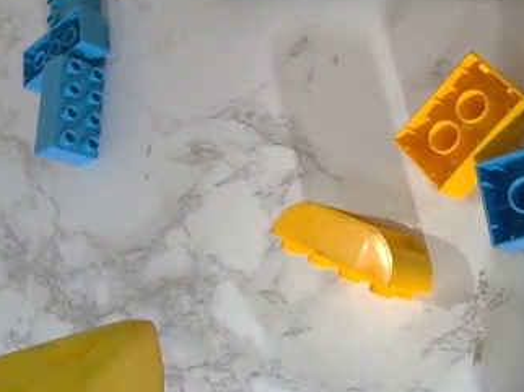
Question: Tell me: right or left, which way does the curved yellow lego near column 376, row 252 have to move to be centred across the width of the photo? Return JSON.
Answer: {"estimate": "left"}

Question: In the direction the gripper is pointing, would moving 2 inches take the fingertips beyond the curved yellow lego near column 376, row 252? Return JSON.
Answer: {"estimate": false}

